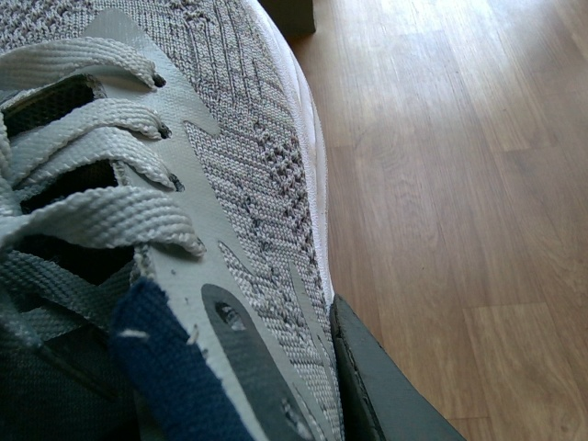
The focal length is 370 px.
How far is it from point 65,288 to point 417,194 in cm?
57.7

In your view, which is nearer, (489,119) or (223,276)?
(223,276)

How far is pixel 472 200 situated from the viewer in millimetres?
583

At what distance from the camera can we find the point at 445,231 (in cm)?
56.4

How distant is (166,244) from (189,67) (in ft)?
0.18

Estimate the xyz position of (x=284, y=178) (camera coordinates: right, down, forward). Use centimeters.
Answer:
(-0.3, -1.2, 9.5)

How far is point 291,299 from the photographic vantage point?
81 millimetres

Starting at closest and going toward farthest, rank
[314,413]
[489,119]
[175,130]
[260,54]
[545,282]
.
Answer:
[314,413] → [175,130] → [260,54] → [545,282] → [489,119]

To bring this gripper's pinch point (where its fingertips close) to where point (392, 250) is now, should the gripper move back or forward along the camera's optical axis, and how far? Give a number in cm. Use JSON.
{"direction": "forward", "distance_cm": 45.7}

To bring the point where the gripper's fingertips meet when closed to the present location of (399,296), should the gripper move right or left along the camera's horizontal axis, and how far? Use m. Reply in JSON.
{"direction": "right", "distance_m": 0.143}

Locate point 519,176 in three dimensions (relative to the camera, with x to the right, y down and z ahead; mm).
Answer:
(369, -78, 594)

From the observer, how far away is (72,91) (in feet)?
0.27

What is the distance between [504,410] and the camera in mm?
453

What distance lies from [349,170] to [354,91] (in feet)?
0.61

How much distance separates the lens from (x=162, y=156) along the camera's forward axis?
7.6 centimetres

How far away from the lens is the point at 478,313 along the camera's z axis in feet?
1.67

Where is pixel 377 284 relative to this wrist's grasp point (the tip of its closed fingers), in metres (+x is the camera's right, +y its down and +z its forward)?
(0.114, 0.065, 0.436)

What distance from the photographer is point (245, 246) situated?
0.257ft

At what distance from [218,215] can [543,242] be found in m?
0.61

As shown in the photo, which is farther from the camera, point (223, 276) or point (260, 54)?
point (260, 54)

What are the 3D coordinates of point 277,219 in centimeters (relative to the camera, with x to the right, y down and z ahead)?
(-0.4, -0.1, 8.9)

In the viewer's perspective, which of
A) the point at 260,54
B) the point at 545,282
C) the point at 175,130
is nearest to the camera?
the point at 175,130

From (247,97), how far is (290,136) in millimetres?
16

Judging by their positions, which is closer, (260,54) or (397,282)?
(260,54)

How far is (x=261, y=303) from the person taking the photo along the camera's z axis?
0.248ft

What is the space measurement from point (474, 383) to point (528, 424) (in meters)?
0.07

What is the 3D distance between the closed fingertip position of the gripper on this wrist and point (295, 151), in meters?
0.04
